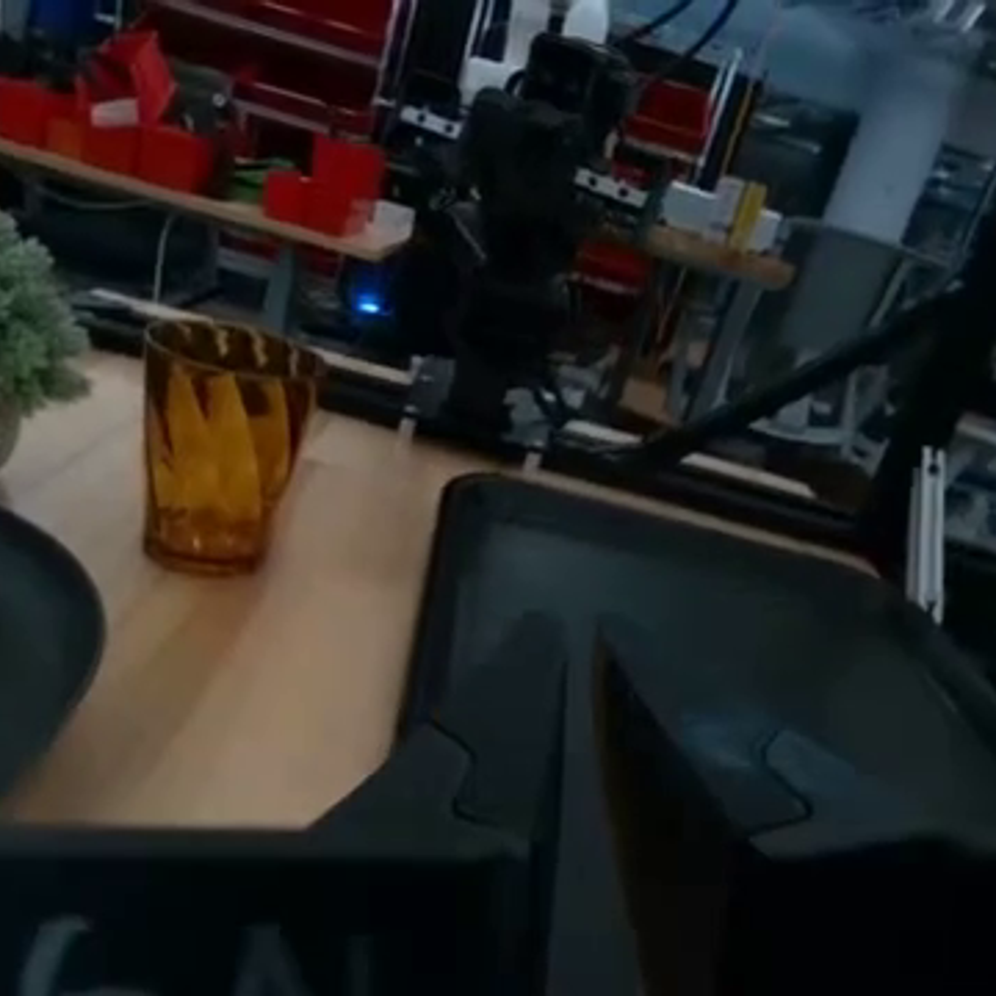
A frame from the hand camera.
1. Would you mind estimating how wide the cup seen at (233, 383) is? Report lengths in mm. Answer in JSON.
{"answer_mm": 73}
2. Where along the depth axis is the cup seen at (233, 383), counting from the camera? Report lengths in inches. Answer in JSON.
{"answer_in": 16.3}
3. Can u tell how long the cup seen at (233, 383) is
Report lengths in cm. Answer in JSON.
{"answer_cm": 13.3}
